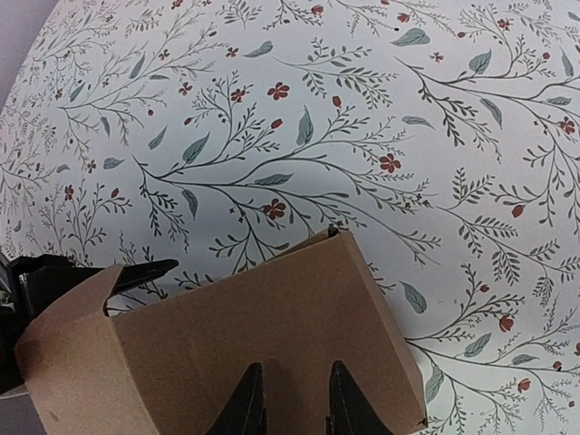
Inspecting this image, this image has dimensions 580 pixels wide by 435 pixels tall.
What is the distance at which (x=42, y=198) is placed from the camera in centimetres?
30.0

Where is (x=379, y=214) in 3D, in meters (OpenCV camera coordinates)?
(0.060, -0.001, 0.205)

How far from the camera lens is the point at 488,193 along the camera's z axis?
0.614 ft

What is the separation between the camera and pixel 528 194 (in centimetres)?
17.9

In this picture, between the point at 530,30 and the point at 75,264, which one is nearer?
the point at 530,30

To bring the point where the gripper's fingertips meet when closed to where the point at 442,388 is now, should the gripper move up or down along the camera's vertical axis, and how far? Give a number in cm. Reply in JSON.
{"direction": "down", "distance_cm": 6.9}

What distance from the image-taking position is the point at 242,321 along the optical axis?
4.23 inches

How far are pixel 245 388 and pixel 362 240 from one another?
0.482ft

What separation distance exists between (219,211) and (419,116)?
0.546ft

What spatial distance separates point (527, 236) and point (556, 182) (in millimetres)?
51

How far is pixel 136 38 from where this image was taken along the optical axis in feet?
0.958

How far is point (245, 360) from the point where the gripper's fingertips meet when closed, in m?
0.021

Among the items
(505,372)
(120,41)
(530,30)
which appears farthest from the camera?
(120,41)

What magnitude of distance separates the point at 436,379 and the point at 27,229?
0.474m

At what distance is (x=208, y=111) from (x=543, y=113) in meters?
0.280

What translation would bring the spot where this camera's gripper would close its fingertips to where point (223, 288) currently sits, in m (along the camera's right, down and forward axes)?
(-0.026, -0.026, 0.016)

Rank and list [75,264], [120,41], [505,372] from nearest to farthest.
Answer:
[505,372], [75,264], [120,41]

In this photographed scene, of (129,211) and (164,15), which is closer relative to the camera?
(129,211)

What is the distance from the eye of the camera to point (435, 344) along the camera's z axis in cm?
18.3

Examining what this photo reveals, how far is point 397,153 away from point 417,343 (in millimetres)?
132

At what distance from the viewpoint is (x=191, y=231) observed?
0.237m

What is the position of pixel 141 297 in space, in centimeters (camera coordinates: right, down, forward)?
(-13.1, 7.2, 24.2)

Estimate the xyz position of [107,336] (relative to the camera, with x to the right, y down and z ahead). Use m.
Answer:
(-0.063, 0.042, 0.088)

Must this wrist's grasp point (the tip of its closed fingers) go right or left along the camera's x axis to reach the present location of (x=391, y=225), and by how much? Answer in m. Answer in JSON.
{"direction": "right", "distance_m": 0.066}

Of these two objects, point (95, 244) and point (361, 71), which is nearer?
point (361, 71)

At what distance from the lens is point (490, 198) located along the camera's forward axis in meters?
0.186

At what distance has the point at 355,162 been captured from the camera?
0.213 meters
